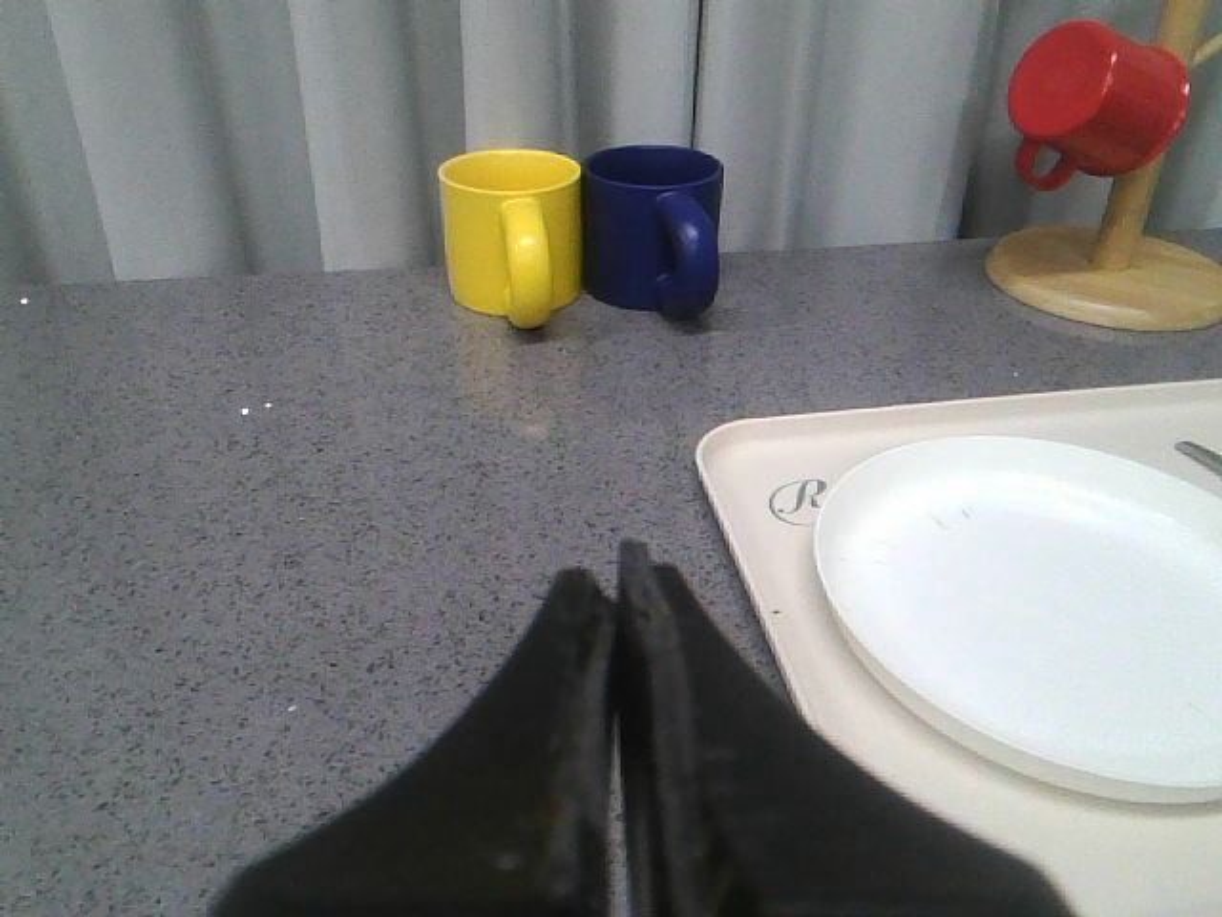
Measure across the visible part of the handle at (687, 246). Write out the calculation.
True size: about 7.0 cm
Opposite edges: (686, 316), (689, 196)
Apparent size = sqrt((689 - 686)^2 + (316 - 196)^2) = 120 px
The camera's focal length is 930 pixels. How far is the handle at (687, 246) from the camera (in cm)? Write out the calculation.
Distance = focal length * true size / apparent size = 930 * 7.0 / 120 = 54.2 cm
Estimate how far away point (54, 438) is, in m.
0.463
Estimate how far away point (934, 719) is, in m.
0.308
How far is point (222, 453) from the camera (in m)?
0.452
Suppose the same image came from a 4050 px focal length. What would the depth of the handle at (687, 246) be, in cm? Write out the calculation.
Distance = focal length * true size / apparent size = 4050 * 7.0 / 120 = 236.2 cm
